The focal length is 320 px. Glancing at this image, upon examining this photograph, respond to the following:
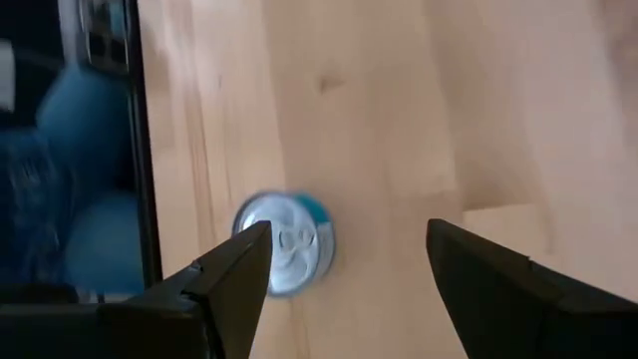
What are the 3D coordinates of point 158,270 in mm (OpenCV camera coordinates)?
(-184, 106, 374)

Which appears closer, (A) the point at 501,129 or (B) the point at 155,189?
(A) the point at 501,129

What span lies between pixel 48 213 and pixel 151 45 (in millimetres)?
452

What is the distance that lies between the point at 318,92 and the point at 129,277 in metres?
0.560

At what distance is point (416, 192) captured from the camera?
240mm

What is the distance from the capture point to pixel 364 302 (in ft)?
0.841

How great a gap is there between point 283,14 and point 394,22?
0.356 feet

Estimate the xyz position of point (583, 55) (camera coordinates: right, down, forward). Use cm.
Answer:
(16.1, -7.5, 19.4)

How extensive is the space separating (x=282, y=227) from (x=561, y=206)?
0.190m

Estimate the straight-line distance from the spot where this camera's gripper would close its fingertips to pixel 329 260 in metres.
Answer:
0.163

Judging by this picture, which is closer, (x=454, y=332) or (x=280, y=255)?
(x=454, y=332)

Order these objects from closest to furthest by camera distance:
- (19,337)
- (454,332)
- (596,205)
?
(19,337) → (596,205) → (454,332)

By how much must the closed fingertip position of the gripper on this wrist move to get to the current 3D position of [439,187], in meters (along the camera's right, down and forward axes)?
(0.077, -0.012, 0.123)

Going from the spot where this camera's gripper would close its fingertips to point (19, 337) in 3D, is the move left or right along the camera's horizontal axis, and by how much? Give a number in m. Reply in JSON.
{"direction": "left", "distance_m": 0.044}

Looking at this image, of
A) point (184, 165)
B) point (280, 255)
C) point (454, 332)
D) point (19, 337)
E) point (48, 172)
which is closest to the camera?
point (19, 337)

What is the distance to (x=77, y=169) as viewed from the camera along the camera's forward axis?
648mm

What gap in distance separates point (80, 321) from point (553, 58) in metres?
0.257

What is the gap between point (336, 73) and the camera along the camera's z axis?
273 mm

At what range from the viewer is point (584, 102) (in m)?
0.193

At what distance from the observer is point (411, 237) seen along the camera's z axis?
240 millimetres

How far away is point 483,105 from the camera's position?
219mm

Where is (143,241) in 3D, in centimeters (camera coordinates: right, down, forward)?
(-20.4, 7.4, 37.8)

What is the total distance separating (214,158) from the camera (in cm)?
33.6

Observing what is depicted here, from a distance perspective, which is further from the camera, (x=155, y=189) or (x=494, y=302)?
(x=155, y=189)

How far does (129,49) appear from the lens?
0.391 meters

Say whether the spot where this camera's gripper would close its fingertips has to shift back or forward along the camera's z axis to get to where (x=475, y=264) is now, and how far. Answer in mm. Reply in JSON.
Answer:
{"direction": "back", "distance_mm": 30}

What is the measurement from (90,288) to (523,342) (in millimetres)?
799
